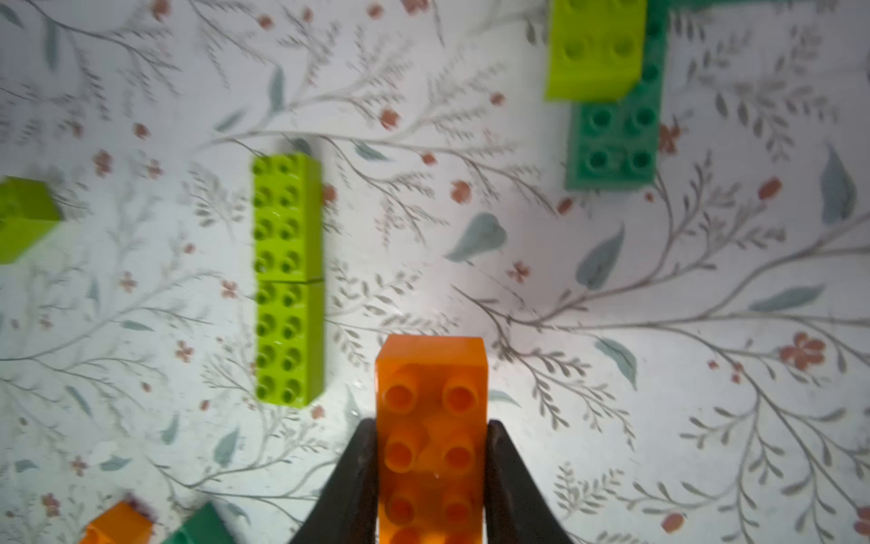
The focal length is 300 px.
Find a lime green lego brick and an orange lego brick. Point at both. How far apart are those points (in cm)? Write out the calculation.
Lime green lego brick: at (288, 246), depth ≈ 16.6 cm
Orange lego brick: at (433, 371), depth ≈ 8.1 cm
Gap in the image plane ≈ 8.7 cm
Depth gap = 16.6 - 8.1 = 8.5 cm
Distance = √(gap in the image plane² + depth gap²) = √(8.7² + 8.5²) = 12.2 cm
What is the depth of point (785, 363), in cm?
13.7
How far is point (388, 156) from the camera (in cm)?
17.2
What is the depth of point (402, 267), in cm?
17.3
